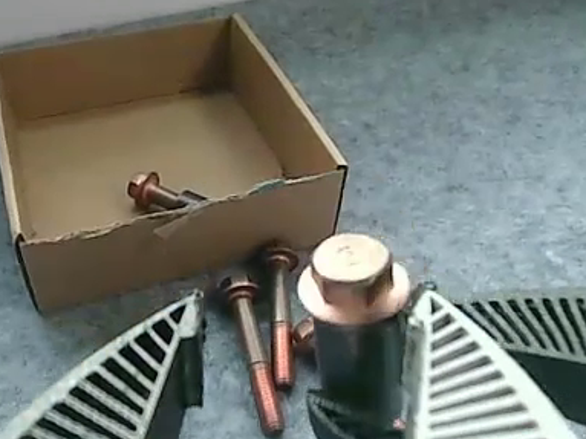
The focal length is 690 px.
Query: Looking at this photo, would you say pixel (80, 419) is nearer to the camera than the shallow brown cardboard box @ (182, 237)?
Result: yes
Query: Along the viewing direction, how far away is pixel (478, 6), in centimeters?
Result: Close to 55.0 centimeters.
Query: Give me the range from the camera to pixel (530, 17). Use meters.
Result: Approximately 0.543 meters.
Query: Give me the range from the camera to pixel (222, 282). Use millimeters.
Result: It's 322 millimeters away.
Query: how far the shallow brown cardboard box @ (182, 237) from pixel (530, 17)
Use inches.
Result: Around 14.3 inches.
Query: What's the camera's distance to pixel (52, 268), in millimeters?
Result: I'd say 291 millimeters.
